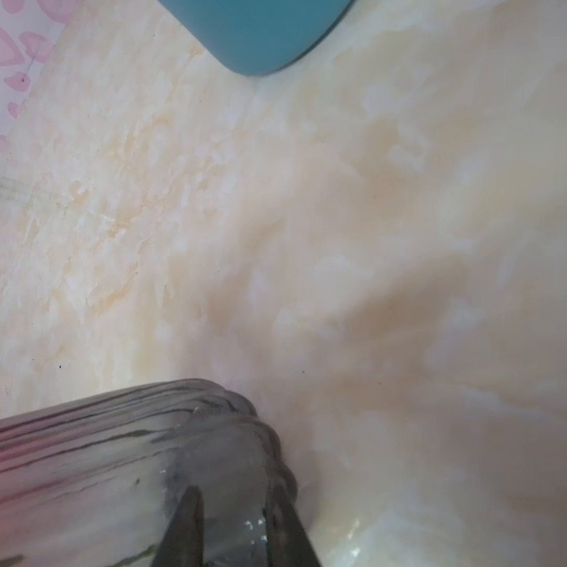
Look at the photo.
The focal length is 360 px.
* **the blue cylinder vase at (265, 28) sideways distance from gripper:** right by 0.6 inches
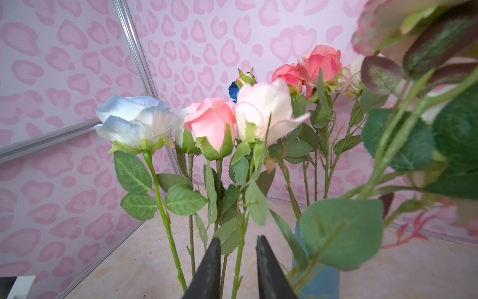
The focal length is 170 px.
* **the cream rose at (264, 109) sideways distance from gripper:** right by 1.0 inches
